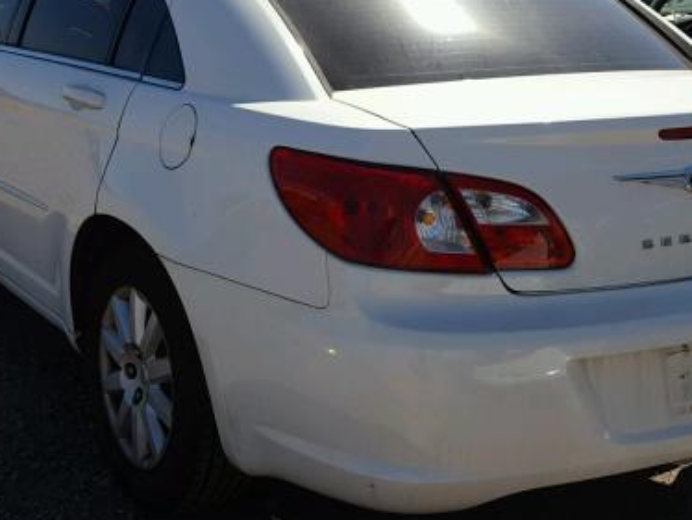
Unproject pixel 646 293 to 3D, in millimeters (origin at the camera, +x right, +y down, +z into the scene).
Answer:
(678, 75, 2626)

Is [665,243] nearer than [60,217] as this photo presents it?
Yes

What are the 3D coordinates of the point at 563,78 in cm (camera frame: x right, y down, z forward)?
(57, -47, 300)

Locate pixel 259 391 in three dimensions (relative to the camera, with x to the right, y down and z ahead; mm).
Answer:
(-194, 297, 2685)

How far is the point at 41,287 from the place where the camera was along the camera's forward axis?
12.4 ft

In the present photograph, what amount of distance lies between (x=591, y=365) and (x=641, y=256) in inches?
11.5

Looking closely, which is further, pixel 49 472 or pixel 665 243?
pixel 49 472

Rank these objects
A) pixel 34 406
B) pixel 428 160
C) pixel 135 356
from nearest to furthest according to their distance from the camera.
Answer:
pixel 428 160, pixel 135 356, pixel 34 406

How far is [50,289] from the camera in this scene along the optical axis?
145 inches

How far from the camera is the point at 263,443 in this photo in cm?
273

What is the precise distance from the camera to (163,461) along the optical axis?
310 centimetres

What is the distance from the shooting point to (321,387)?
2553 mm

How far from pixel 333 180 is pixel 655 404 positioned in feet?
2.87

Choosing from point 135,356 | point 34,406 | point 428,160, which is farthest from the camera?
point 34,406

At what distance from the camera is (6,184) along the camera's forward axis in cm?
387

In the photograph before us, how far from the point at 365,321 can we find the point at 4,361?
7.16 ft

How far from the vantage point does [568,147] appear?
2.57 m

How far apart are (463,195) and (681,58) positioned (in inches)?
52.8

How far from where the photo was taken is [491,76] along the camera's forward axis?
2.96m

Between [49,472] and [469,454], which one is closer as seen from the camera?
[469,454]

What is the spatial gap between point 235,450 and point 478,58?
46.2 inches

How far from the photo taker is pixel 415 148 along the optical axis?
250cm

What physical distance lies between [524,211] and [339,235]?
41cm
